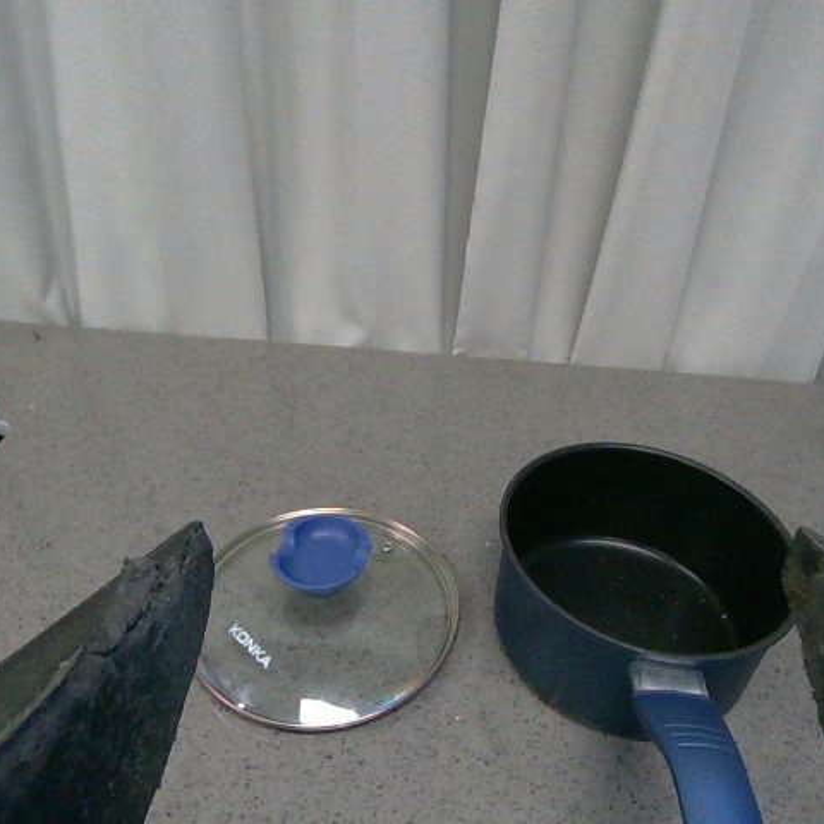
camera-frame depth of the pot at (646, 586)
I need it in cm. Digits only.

46.2

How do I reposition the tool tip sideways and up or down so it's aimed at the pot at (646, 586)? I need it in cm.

right 13.6, down 25.9

